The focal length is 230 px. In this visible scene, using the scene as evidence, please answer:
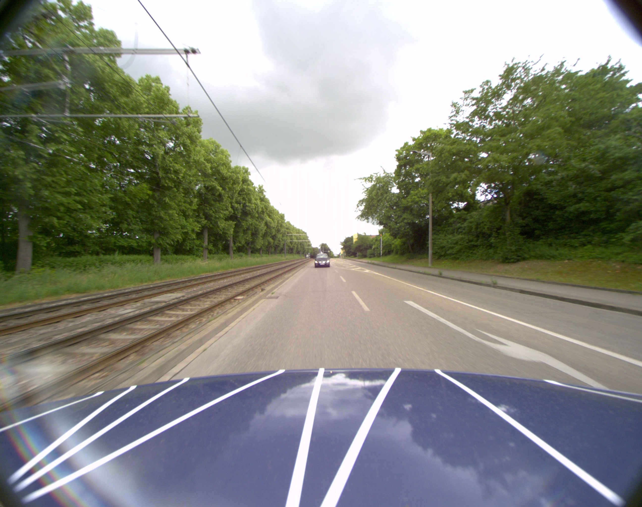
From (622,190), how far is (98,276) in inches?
1021

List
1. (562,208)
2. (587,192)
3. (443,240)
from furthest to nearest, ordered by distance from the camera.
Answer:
(443,240) > (562,208) > (587,192)

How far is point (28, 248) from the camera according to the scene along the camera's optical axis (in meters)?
10.3

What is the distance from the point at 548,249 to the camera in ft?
42.3

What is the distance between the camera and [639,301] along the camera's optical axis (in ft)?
22.8

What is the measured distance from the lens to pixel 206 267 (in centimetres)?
2125

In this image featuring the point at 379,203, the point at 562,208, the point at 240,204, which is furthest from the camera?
the point at 240,204

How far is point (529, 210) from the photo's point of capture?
1410 cm

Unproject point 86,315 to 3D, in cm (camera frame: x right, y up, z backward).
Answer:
(-687, -173, -658)

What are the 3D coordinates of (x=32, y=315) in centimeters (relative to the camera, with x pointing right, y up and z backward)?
(-838, -171, -652)

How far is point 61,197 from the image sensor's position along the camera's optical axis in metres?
11.2

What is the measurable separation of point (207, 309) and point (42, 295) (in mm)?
5943

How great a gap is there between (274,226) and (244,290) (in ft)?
125

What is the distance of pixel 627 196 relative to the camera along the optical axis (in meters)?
9.74

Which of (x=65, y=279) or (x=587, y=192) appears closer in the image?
(x=65, y=279)

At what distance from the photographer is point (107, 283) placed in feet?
38.0

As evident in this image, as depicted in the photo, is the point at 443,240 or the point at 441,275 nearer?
the point at 441,275

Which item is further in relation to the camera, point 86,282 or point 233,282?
point 233,282

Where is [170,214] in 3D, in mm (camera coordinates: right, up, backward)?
(-12025, 3285, -17837)

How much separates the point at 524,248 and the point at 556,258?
1.75 meters

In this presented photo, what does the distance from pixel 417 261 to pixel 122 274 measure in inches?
1051

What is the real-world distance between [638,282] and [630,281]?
0.20 m

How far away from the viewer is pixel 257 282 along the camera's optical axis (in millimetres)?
15012
